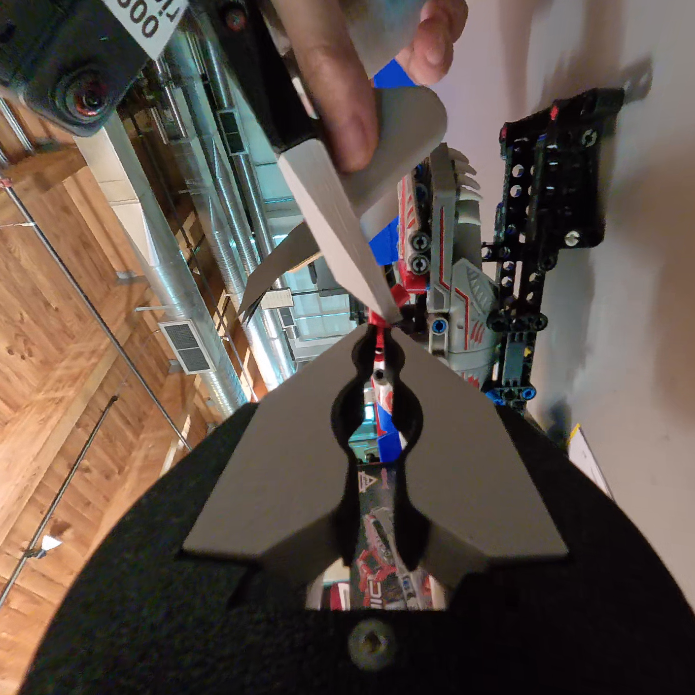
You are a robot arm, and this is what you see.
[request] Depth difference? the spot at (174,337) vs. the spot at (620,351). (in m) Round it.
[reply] 3.97 meters
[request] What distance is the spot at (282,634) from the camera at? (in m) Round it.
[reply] 0.05 meters
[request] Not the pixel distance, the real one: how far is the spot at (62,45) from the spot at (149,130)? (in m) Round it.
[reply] 5.64 meters
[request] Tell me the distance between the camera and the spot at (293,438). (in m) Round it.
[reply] 0.09 meters
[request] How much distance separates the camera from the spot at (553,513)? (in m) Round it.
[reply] 0.07 meters
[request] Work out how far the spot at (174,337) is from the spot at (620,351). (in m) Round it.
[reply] 4.35 meters
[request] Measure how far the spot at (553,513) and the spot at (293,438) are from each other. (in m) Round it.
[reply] 0.05 meters
